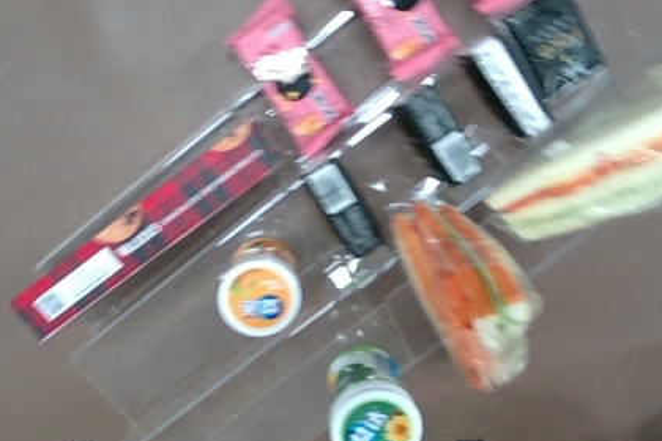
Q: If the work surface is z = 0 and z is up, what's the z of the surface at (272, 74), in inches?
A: 2.7 inches
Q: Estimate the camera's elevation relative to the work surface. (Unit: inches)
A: 22.4 inches
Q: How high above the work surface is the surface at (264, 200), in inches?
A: 0.9 inches
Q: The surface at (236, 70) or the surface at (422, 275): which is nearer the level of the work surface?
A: The surface at (236, 70)
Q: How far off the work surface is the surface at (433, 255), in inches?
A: 7.9 inches
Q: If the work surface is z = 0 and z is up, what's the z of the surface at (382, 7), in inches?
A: 2.7 inches
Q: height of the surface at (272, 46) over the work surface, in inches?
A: 2.7 inches
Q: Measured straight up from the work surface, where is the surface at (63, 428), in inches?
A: 0.0 inches
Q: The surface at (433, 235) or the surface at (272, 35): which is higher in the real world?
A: The surface at (433, 235)
